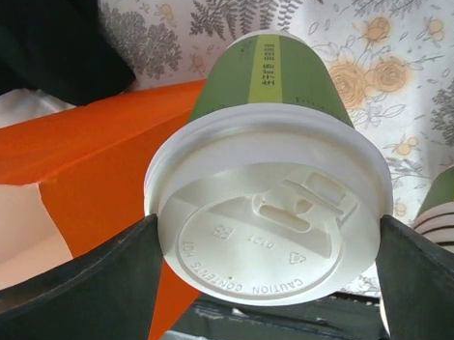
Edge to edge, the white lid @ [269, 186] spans 3.2 inches.
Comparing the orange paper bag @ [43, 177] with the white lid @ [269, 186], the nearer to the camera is the white lid.
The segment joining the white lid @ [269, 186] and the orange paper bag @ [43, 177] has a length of 4.5 inches.
